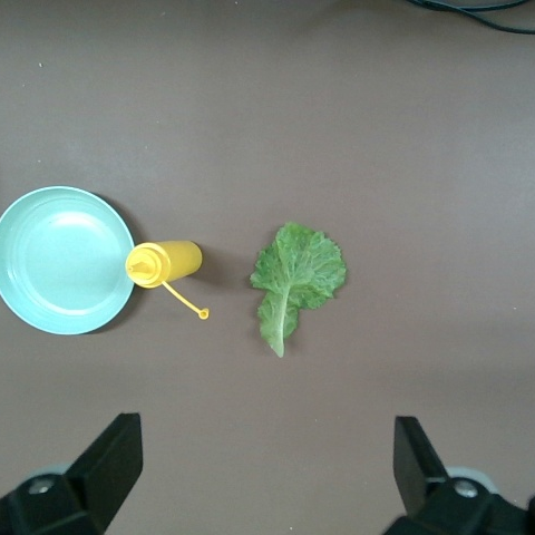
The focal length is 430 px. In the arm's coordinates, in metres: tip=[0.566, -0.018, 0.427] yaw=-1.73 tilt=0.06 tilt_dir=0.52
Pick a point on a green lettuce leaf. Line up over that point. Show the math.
Green lettuce leaf: at (301, 270)
Going straight down, the gripper lands at: (300, 291)
Offset right in the picture ≈ 0.002 m
Offset up in the picture ≈ 0.029 m
Picture right, in the arm's axes = (cos(yaw), sin(yaw)) = (cos(-1.73), sin(-1.73)) = (-0.159, -0.987)
Picture up, in the arm's axes = (-sin(yaw), cos(yaw)) = (0.987, -0.159)
Move = offset right × picture right + offset up × picture up = 0.002 × (-0.159, -0.987) + 0.029 × (0.987, -0.159) = (0.028, -0.007) m
Target = tip + move = (0.566, -0.018) + (0.028, -0.007) = (0.594, -0.025) m
Distance to move = √(0.028² + (-0.007)²) = 0.029 m
Lined up to begin with (within 0.02 m)? 0.029 ≥ 0.02, so no
